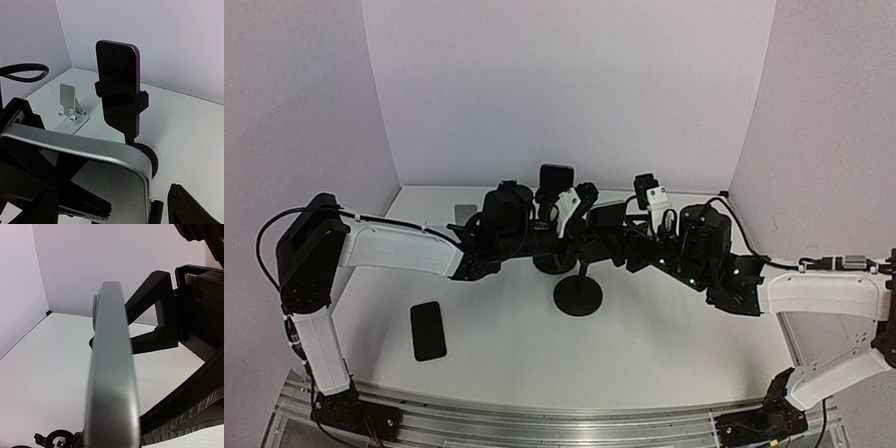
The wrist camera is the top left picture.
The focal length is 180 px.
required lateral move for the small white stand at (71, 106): left
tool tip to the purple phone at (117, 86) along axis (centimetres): 17.7
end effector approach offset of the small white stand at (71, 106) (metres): 0.373
